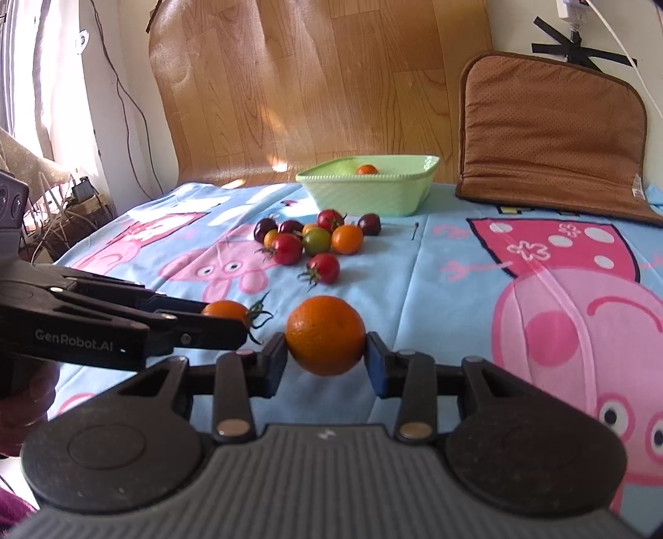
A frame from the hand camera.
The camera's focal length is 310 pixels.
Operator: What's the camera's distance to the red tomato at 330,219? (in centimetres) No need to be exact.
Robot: 32 cm
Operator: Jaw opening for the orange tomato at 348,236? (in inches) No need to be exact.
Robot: 1 in
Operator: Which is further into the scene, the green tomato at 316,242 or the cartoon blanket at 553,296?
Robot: the green tomato
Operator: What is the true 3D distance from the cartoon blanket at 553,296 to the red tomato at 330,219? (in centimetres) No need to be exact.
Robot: 23 cm
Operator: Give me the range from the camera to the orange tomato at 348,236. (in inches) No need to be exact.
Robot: 11 in
